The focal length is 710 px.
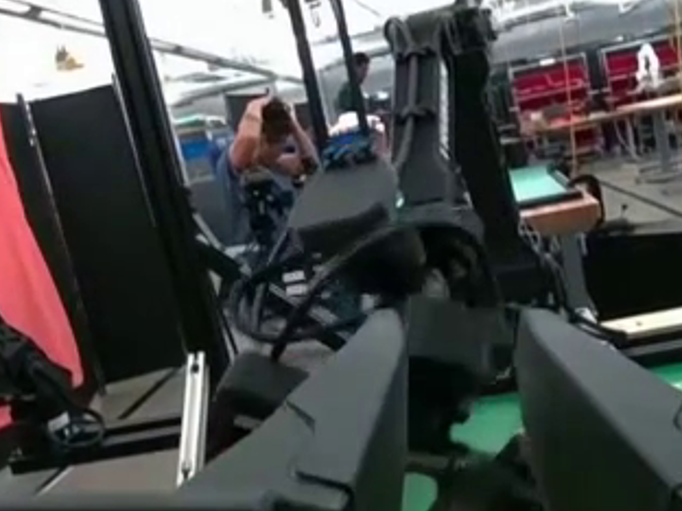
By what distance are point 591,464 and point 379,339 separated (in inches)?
1.20

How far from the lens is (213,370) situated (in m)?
0.861

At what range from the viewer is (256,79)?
198.42 inches

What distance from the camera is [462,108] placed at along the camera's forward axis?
0.651 metres

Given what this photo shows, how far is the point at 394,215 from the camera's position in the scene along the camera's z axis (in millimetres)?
381

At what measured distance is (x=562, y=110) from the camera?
4894 mm

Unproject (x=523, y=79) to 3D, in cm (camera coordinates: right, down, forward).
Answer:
(130.3, -125.3, 492.8)

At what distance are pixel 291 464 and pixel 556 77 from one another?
5.228 m

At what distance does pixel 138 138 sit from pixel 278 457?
80.9 centimetres

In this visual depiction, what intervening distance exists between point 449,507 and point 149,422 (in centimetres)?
65.4

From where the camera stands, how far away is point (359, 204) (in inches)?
14.77

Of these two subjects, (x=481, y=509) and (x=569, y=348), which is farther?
(x=481, y=509)

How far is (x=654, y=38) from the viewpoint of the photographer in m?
4.818

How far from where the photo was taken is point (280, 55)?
16.350 ft

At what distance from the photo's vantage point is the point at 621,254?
2621mm

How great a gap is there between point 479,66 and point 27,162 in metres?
3.680

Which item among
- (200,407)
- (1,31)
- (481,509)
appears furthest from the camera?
(1,31)

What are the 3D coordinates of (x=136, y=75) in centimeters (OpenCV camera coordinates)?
(-22.9, -20.4, 81.0)

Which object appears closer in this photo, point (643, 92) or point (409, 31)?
point (409, 31)

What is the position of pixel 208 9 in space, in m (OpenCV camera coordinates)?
(-0.876, -1.646, 4.751)

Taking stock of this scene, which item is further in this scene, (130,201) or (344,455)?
(130,201)

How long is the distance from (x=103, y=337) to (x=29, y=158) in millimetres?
1037

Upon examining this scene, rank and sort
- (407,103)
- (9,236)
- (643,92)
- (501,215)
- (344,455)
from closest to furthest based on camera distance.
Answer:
1. (344,455)
2. (407,103)
3. (501,215)
4. (9,236)
5. (643,92)
